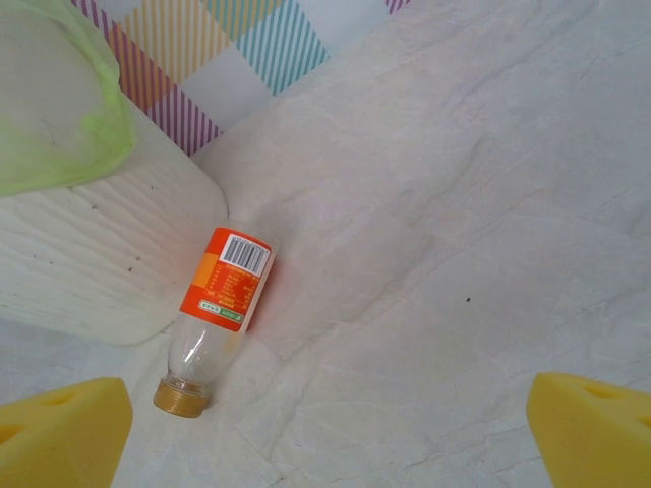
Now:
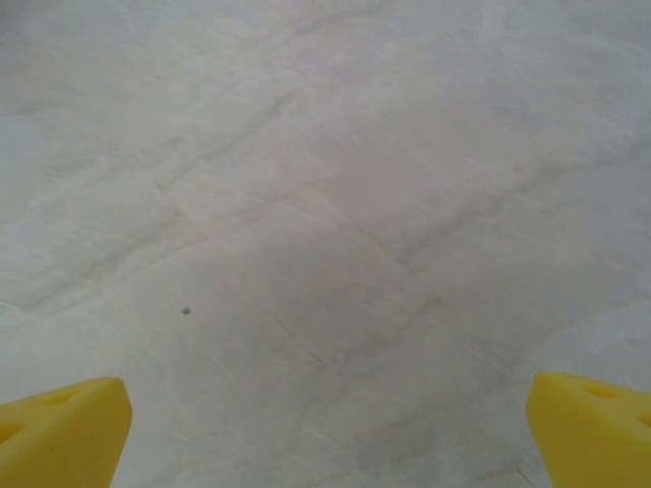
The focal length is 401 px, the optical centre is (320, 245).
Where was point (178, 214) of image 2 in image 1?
[433, 239]
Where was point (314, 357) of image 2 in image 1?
[581, 309]
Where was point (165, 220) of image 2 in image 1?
[424, 245]
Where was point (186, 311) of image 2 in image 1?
[469, 299]
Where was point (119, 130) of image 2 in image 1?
[362, 195]
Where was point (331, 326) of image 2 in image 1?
[586, 287]
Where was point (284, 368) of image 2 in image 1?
[560, 321]
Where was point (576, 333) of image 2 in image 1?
out of view
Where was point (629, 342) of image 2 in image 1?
out of view
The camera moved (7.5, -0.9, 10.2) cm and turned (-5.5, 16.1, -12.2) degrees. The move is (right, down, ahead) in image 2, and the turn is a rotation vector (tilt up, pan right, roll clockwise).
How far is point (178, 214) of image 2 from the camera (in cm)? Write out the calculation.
Same point in image 1: (433, 239)
Lens distortion: small
With the camera's turn undone = (433, 239) rotated by (5.5, -16.1, 12.2) degrees = (321, 213)
Disparity in x = 321 - 178 = 143 px
Pixels from centre = 321 - 320 = 1 px
Depth = (focal length × move right - pixels from centre × move ahead) / disparity = (401 × 7.5 - 1 × 10.2) / 143 = (3007.5 - 10.2) / 143 = 2997.3 / 143 = 21.0 cm
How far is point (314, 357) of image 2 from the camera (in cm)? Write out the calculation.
Same point in image 1: (581, 309)
Lens distortion: small
With the camera's turn undone = (581, 309) rotated by (5.5, -16.1, 12.2) degrees = (428, 300)
Disparity in x = 428 - 314 = 114 px
Pixels from centre = 428 - 320 = 108 px
Depth = (focal length × move right - pixels from centre × move ahead) / disparity = (401 × 7.5 - 108 × 10.2) / 114 = (3007.5 - 1101.6) / 114 = 1905.9 / 114 = 16.7 cm
